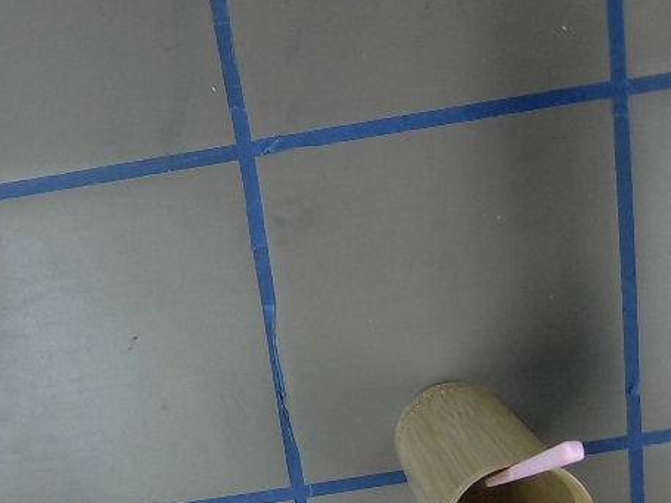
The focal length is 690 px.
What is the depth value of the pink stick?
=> approximately 26.1 cm
